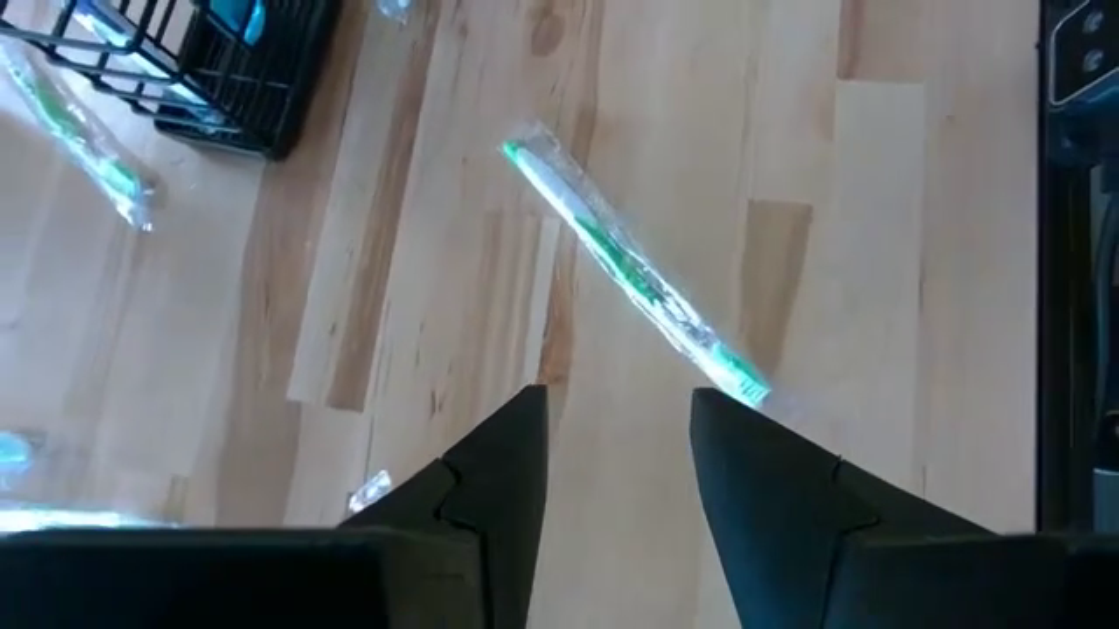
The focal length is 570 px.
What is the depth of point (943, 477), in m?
0.250
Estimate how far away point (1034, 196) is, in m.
0.266
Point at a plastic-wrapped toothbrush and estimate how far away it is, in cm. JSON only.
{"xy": [537, 156], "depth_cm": 29.8}
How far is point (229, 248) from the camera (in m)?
0.316
